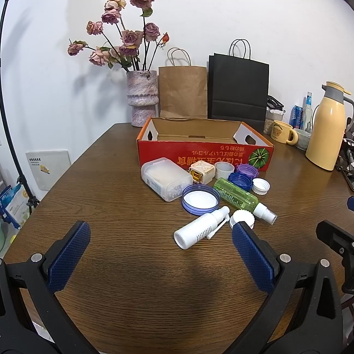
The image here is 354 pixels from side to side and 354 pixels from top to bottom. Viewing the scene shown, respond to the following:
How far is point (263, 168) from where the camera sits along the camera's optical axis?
1.279ft

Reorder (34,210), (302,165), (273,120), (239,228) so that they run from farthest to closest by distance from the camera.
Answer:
(273,120) > (302,165) > (34,210) > (239,228)

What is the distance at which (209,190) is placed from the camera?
30.5cm

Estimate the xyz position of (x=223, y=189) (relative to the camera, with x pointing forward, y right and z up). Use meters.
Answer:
(0.289, 0.083, -0.023)

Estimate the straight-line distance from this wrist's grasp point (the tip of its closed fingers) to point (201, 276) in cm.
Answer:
11.1

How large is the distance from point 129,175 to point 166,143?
0.10 metres

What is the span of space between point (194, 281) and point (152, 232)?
0.316ft

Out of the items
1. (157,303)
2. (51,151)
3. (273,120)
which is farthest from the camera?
(51,151)

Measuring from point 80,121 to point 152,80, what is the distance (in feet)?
1.47

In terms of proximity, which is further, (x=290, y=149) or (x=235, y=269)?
(x=290, y=149)

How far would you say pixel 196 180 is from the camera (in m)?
0.34

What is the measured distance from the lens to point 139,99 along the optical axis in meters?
0.58

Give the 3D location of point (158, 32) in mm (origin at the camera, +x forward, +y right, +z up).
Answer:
(404, -47, 484)

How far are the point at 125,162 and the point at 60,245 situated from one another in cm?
35.2

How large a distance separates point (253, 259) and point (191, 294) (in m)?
0.12

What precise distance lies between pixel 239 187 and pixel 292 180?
0.695ft

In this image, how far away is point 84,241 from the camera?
0.298 feet

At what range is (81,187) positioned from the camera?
309 mm

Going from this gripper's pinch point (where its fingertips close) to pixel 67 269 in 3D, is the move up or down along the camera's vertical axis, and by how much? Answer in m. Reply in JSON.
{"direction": "down", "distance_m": 0.018}

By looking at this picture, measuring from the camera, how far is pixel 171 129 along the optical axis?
554 millimetres

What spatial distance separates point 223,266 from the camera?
188 mm

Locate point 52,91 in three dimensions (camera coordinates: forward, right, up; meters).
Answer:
(0.625, -0.657, 0.460)

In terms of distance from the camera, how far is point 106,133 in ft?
2.00

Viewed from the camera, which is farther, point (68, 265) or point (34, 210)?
point (34, 210)

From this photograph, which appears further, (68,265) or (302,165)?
(302,165)

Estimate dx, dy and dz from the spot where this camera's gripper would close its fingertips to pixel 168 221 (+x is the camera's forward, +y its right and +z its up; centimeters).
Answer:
(12.3, 0.1, -3.8)

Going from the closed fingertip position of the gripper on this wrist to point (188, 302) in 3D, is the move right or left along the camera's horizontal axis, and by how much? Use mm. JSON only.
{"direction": "right", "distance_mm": 29}
